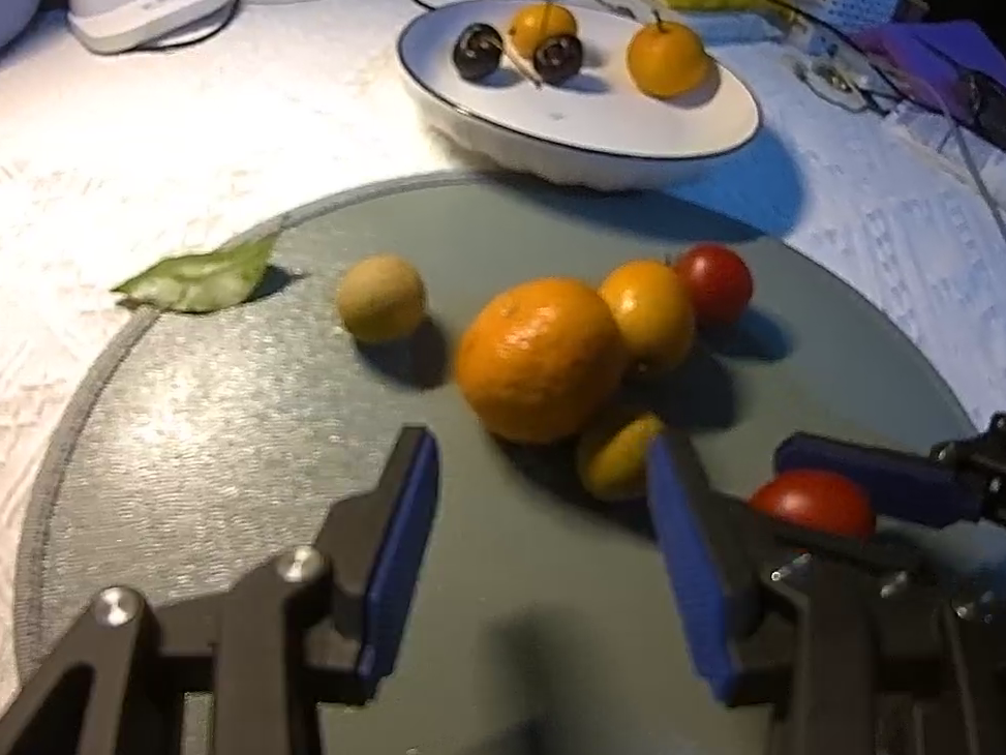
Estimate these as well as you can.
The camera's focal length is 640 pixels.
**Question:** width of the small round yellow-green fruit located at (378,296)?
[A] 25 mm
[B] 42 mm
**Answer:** [A]

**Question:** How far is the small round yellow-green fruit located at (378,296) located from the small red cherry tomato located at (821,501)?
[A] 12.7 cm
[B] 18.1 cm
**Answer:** [A]

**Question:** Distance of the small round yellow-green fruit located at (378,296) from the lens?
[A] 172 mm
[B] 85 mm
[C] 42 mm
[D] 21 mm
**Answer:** [A]

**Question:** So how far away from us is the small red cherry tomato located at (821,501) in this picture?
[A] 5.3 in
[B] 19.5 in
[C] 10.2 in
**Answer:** [A]

